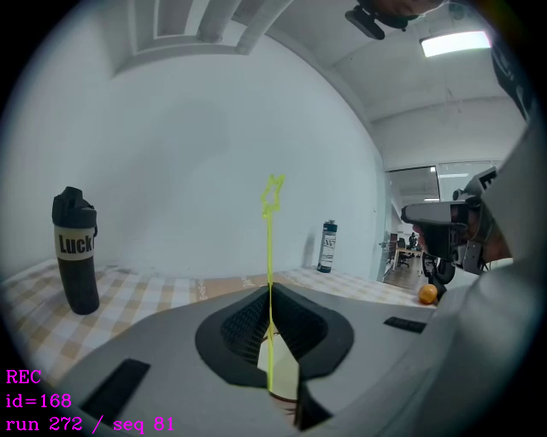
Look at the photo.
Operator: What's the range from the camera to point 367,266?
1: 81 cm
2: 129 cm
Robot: 2
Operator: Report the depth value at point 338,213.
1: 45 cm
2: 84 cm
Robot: 2
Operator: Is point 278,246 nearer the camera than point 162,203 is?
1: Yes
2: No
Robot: 2
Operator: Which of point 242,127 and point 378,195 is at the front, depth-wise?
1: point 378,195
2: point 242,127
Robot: 2
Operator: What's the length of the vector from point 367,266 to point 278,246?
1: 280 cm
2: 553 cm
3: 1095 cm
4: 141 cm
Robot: 4
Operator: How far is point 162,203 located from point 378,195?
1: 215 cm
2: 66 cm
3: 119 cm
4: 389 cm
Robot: 1
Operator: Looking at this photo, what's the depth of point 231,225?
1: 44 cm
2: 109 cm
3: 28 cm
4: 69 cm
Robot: 1
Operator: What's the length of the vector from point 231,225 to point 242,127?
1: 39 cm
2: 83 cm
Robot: 1
